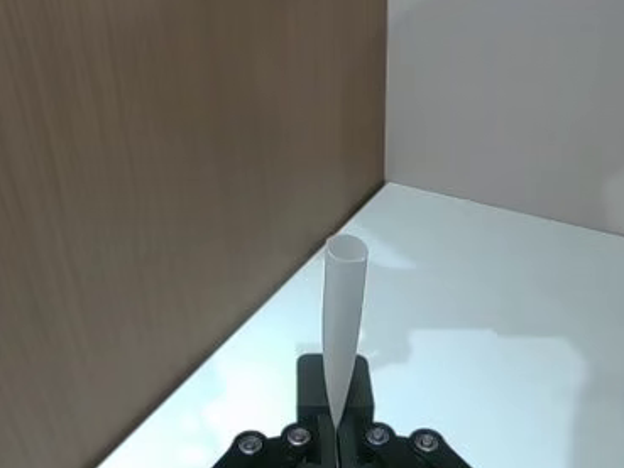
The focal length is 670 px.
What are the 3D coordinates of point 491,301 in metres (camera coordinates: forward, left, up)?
(0.604, -0.162, -0.061)

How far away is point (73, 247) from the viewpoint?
39.1cm

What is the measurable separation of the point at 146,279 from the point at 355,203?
337 mm

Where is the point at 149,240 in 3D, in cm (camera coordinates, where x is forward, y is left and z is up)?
(45.3, 11.0, -0.5)

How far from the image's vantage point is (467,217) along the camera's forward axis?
2.397 ft

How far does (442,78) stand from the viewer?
694 mm

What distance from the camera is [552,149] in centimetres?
67.7

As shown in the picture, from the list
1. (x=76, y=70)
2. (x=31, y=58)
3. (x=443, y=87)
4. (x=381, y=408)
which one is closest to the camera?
(x=31, y=58)

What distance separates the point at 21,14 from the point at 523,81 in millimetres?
483

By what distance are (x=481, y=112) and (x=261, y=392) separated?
37.6cm

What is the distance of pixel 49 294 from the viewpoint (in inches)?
15.16

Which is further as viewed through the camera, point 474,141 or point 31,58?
point 474,141

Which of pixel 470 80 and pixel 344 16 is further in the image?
pixel 470 80

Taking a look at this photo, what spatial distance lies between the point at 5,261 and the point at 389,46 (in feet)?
1.572

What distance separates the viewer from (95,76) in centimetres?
37.3

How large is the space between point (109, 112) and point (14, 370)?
0.520 feet

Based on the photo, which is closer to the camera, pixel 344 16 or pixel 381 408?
pixel 381 408

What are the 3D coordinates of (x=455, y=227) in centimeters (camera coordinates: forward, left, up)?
(71.4, -15.4, 0.7)

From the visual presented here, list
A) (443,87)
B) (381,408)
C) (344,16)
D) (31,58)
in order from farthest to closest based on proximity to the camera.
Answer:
(443,87)
(344,16)
(381,408)
(31,58)

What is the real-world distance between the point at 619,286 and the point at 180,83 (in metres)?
0.440

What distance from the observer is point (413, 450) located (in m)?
0.149

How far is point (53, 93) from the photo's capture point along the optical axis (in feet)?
1.152

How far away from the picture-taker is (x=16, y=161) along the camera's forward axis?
0.342 meters
